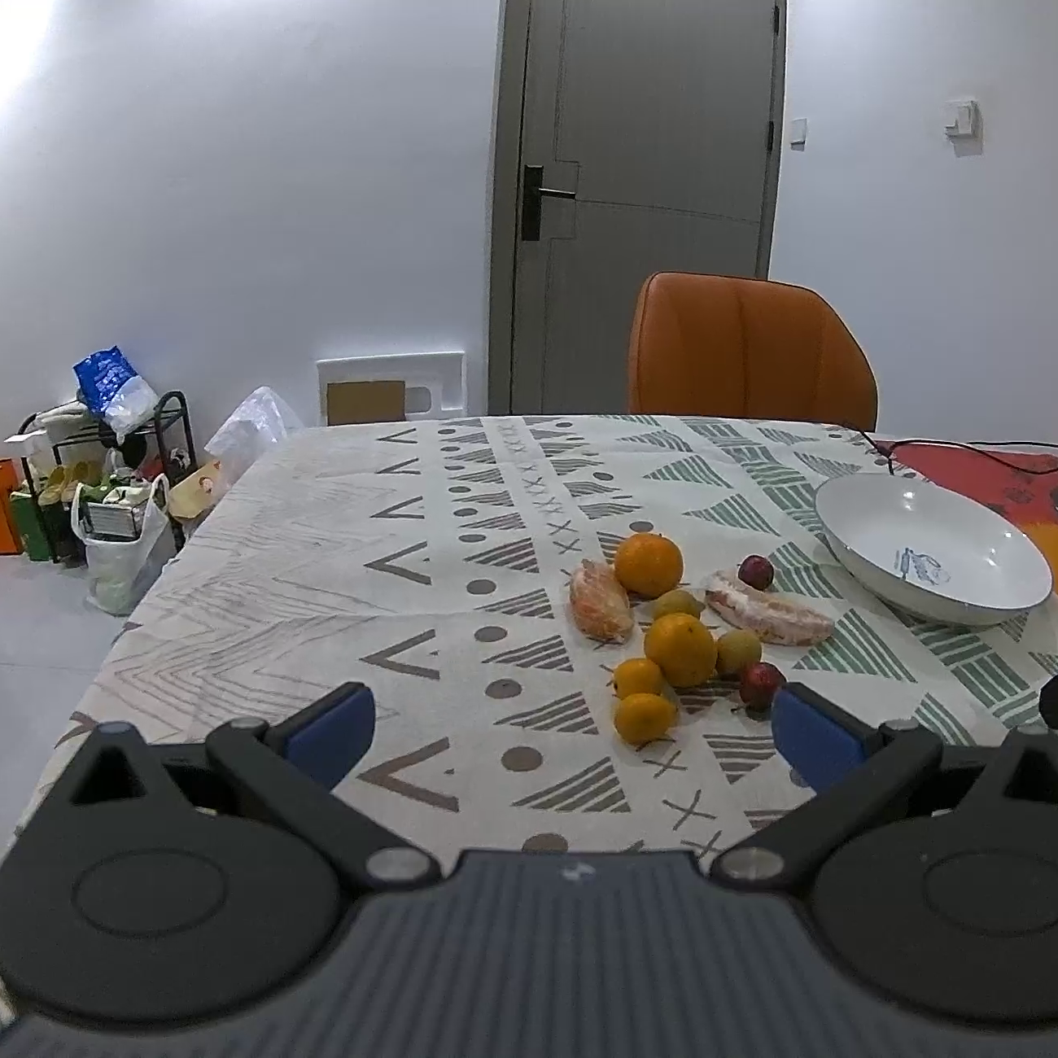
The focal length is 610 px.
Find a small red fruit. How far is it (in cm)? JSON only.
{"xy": [756, 570], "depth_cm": 38.0}
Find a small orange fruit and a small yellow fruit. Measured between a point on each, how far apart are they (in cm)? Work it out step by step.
Small orange fruit: pixel (648, 560), depth ≈ 36.2 cm
Small yellow fruit: pixel (644, 718), depth ≈ 26.7 cm
Difference across the image ≈ 7.1 cm
Depth difference = 36.2 − 26.7 = 9.5 cm
Distance = √(difference across the image² + depth difference²) = √(7.1² + 9.5²) = 11.9 cm
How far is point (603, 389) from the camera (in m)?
1.861
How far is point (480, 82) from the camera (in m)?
1.330
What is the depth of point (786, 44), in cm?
134.3
